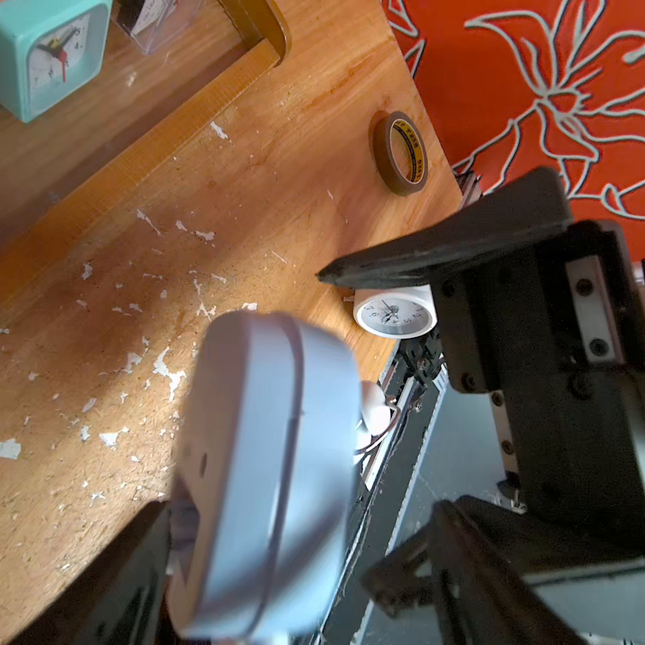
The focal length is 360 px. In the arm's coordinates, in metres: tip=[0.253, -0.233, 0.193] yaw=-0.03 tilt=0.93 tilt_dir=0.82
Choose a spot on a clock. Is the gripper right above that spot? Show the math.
Clock: pixel (33, 43)
Going straight down, the gripper lands at: (109, 440)
Error right in the image ≈ -0.064 m
Error up in the image ≈ 0.169 m
Image right, in the arm's axes = (cos(yaw), sin(yaw)) = (cos(-0.03), sin(-0.03)) = (1.000, -0.030)
Image up, in the arm's axes = (-sin(yaw), cos(yaw)) = (0.030, 1.000)
Move = error right · image right + error up · image up = -0.064 · (1.000, -0.030) + 0.169 · (0.030, 1.000) = (-0.059, 0.171) m
New position = tip + move = (0.253, -0.233) + (-0.059, 0.171) = (0.194, -0.062) m
Length of the move = √((-0.059)² + 0.171²) = 0.181 m
Lined up (within 0.02 m)? 0.181 ≥ 0.02, so no
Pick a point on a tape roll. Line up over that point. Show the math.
Tape roll: pixel (405, 182)
Going straight down, the gripper lands at: (109, 440)
Error right in the image ≈ 0.320 m
Error up in the image ≈ 0.267 m
Image right, in the arm's axes = (cos(yaw), sin(yaw)) = (cos(-0.03), sin(-0.03)) = (1.000, -0.030)
Image up, in the arm's axes = (-sin(yaw), cos(yaw)) = (0.030, 1.000)
Move = error right · image right + error up · image up = 0.320 · (1.000, -0.030) + 0.267 · (0.030, 1.000) = (0.328, 0.257) m
New position = tip + move = (0.253, -0.233) + (0.328, 0.257) = (0.581, 0.024) m
Length of the move = √(0.328² + 0.257²) = 0.417 m
Lined up already (within 0.02 m)? 0.417 ≥ 0.02, so no
